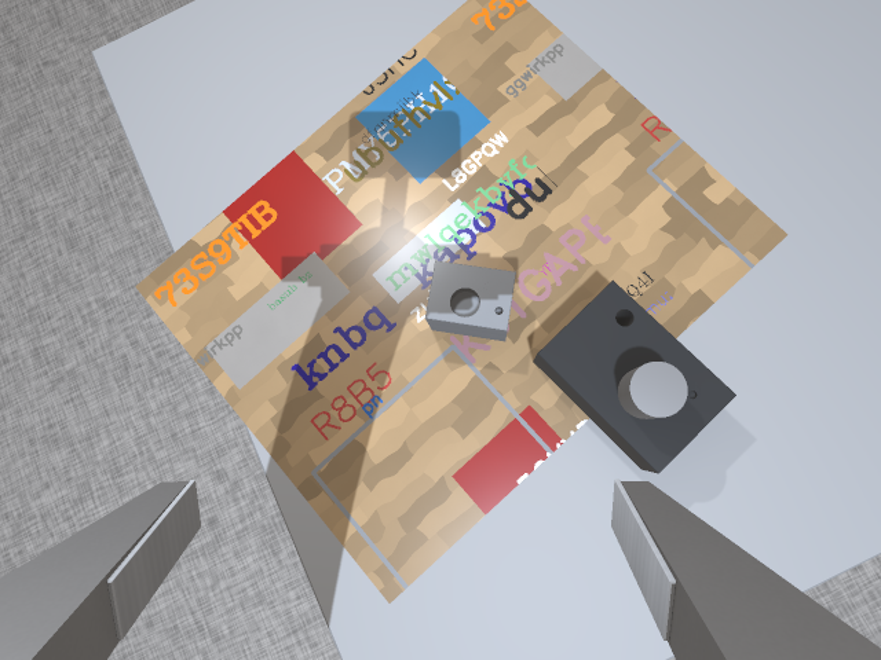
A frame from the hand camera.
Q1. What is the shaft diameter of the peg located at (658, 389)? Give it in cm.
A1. 4

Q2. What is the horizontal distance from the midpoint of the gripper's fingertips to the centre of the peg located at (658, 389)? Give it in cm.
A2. 14

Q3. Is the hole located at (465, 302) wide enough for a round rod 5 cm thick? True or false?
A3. False.

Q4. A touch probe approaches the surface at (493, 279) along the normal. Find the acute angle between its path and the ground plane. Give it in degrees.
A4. 90

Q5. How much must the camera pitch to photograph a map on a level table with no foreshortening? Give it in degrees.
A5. 11

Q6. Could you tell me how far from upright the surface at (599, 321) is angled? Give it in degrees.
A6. 90

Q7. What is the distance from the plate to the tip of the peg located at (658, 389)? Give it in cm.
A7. 4

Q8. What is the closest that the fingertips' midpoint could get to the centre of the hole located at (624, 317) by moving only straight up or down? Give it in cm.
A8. 16

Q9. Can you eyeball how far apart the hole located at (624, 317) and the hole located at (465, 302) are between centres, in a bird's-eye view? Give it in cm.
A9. 12

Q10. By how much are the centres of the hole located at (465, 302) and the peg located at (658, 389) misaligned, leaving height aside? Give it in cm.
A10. 15

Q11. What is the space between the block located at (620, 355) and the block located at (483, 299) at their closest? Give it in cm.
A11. 3

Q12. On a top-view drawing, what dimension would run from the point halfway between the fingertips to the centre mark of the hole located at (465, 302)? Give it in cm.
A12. 11

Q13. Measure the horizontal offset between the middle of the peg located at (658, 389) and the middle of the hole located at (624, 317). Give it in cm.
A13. 6

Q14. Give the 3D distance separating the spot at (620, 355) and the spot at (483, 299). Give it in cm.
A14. 11

